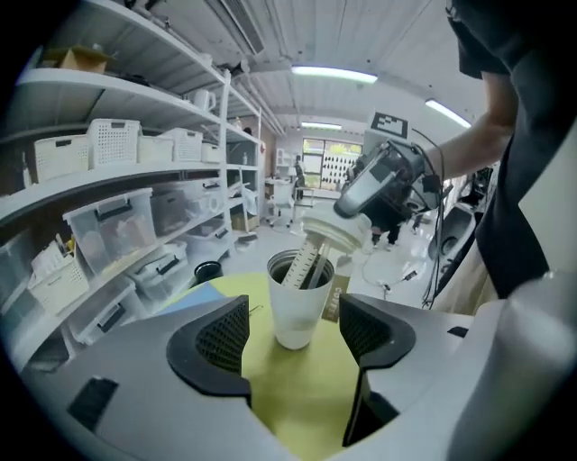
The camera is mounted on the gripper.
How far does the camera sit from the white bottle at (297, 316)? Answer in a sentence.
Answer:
The white bottle at (297, 316) appears at a camera distance of 0.153 m.
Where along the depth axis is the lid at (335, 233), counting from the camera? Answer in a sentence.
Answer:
The image puts the lid at (335, 233) at a depth of 0.143 m.
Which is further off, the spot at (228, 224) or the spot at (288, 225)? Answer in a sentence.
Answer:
Comparing how far the spot at (228, 224) and the spot at (288, 225) are from the camera, the farther is the spot at (288, 225).
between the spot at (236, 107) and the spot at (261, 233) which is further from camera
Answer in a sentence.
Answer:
Measured from the camera, the farther of the spot at (236, 107) and the spot at (261, 233) is the spot at (261, 233).
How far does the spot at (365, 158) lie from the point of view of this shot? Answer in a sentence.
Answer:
The estimated depth of the spot at (365, 158) from the camera is 0.190 m.
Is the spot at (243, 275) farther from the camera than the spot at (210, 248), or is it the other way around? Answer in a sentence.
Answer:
Seen from the camera, of the spot at (243, 275) and the spot at (210, 248) the further one is the spot at (210, 248).
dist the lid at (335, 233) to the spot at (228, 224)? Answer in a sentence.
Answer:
The estimated distance from the spot at (228, 224) to the lid at (335, 233) is 1.489 m.
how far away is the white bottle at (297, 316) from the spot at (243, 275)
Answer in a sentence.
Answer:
The straight-line distance between the spot at (243, 275) and the white bottle at (297, 316) is 0.271 m.
